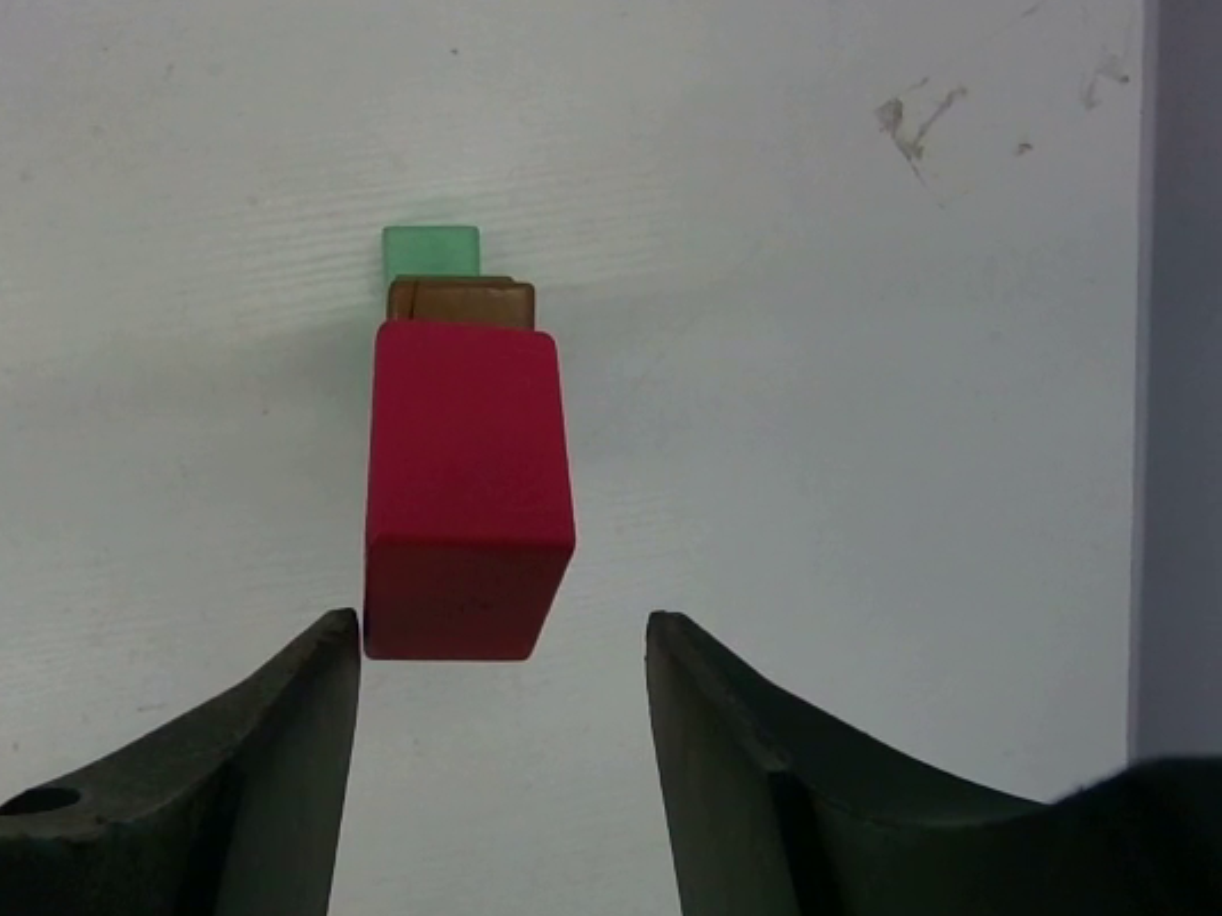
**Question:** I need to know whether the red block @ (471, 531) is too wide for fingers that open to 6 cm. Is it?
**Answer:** no

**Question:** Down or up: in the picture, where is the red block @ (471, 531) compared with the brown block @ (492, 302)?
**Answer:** down

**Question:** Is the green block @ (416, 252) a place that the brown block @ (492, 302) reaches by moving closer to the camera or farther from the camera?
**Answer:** farther

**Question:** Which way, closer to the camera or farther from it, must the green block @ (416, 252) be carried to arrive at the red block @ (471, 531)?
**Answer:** closer

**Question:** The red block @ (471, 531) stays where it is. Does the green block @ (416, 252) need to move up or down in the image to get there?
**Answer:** down

